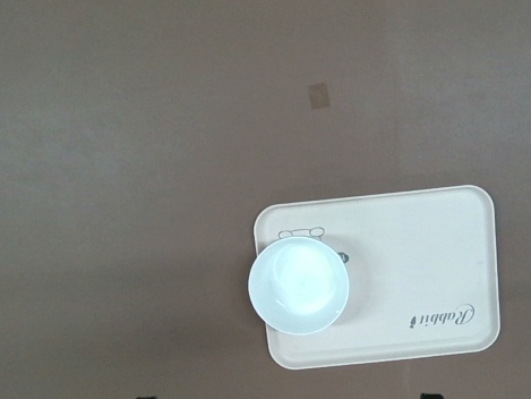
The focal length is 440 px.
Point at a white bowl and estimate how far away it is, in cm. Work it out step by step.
Location: (299, 277)
Opposite edges: (248, 285), (348, 285)
Span in pixels = 348 - 248 = 100 px
True span ≈ 11.9 cm
Depth = focal length * true span / span in pixels = 440 * 11.9 / 100 = 52.4 cm
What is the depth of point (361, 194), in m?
0.56
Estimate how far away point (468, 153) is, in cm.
55.1
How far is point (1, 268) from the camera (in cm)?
57.6
